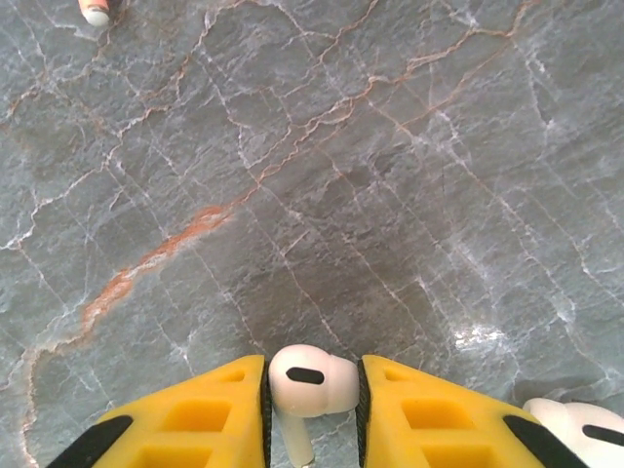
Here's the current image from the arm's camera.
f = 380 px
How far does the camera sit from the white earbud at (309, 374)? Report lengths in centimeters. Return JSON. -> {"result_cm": 8.6}
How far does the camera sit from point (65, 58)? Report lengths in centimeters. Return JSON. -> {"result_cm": 10.0}
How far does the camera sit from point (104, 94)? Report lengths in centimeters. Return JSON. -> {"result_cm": 10.0}
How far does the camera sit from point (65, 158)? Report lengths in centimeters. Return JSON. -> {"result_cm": 10.3}
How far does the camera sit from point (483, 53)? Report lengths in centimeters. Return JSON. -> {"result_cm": 8.9}
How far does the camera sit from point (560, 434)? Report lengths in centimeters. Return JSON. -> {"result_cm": 8.7}
